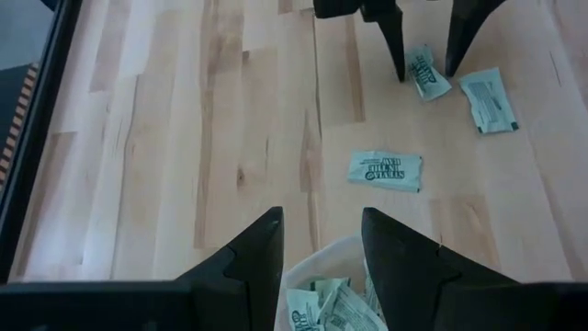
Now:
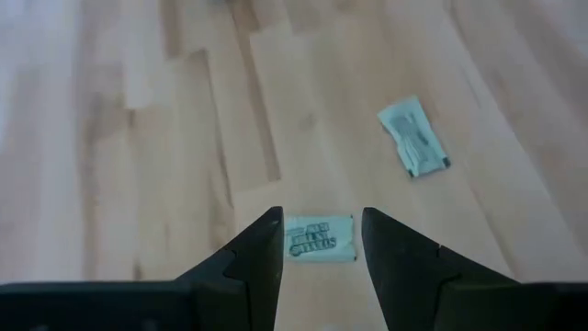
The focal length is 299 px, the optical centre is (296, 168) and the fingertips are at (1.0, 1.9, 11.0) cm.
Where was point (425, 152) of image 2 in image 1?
[497, 115]
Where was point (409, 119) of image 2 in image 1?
[487, 86]
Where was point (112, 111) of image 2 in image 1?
[230, 52]
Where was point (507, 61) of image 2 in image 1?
out of view
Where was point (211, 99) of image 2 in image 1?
[314, 51]
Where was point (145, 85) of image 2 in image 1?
[259, 33]
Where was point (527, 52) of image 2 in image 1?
out of view
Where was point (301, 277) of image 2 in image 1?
[371, 197]
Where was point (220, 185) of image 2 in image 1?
[314, 119]
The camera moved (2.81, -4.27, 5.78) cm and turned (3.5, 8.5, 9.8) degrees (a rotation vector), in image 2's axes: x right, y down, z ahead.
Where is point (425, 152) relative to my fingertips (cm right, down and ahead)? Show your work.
In image 1: (497, 115)
Lens distortion: small
With the camera's turn undone = (497, 115) rotated by (-3.5, -8.5, -9.8) degrees = (427, 110)
Parallax in y = 110 - 152 = -42 px
Pixels from centre = 110 - 168 = -58 px
Depth = (focal length × move down - pixels from centre × move ahead) / parallax = (299 × (-4.27) - (-58) × 5.78) / (-42) = (-1276.73 - (-335.24)) / (-42) = -941.49 / (-42) = 22.4 cm
Right of the camera = (x - centre x) × depth / focal length = (425 - 296) × 22.4 / 299 = 9.7 cm
Down from the camera = (y - centre y) × depth / focal length = (152 - 168) × 22.4 / 299 = -1.2 cm
From the fingertips = (right, down, depth) - fingertips = (9.7, -1.2, 22.4) - (1.0, 1.9, 11.0) = (8.7, -3.1, 11.4) cm
Would closing now pinch that exact spot? no
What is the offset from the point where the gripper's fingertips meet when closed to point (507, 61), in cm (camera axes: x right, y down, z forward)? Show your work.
In image 1: out of view, so can't triangulate
Depth by eye ≈ 23.8 cm
Right of the camera ≈ 17.1 cm
Down from the camera ≈ -8.7 cm
From the fingertips = (right, down, depth) - fingertips = (17.1, -8.7, 23.8) - (1.0, 1.9, 11.0) = (16.1, -10.6, 12.8) cm
Would closing now pinch that exact spot? no
